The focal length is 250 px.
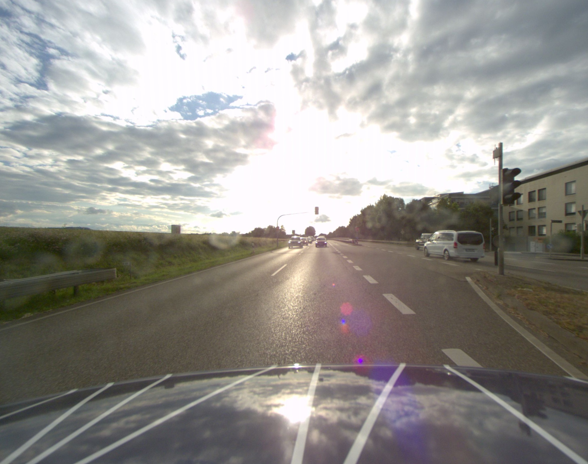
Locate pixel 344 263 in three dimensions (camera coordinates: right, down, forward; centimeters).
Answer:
(312, 189, 1452)

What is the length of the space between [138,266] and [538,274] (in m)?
19.6

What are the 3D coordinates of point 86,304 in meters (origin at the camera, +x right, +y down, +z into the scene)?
(-5.41, 1.93, 7.14)

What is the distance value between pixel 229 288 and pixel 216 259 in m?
13.3

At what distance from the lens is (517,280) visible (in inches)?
286

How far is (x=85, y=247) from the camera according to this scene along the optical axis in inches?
504

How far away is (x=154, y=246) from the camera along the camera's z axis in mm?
17149

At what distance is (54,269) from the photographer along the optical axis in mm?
10713

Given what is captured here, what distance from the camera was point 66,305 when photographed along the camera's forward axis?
718 cm

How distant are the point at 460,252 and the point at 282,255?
555 inches

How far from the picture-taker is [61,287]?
690 centimetres

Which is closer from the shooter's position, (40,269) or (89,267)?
(40,269)

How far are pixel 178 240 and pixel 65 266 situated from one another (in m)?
8.94

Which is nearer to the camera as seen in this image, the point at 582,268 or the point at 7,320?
the point at 7,320

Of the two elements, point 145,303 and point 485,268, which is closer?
point 145,303

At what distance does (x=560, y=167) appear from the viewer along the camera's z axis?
43.3 metres

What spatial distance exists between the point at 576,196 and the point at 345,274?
50647 millimetres

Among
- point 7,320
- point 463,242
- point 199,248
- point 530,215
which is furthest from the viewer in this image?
point 530,215

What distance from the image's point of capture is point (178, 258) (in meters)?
18.5

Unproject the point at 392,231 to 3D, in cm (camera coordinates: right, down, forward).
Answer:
(2698, -8, 6506)

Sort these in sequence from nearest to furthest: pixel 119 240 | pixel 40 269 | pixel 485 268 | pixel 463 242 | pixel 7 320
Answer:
pixel 7 320
pixel 40 269
pixel 485 268
pixel 463 242
pixel 119 240

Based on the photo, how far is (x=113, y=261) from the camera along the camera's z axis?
13369mm

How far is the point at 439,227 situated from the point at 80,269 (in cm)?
5777
